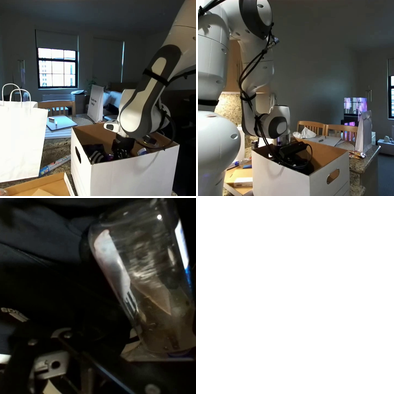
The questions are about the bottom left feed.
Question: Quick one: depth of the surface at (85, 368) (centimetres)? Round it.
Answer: 9 cm

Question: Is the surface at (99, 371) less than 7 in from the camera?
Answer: yes

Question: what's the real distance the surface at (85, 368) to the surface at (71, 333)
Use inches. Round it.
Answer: 1 in

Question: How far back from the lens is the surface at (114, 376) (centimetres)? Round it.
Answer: 8 cm

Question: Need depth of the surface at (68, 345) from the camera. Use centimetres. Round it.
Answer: 11 cm

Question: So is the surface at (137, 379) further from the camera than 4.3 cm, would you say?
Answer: yes

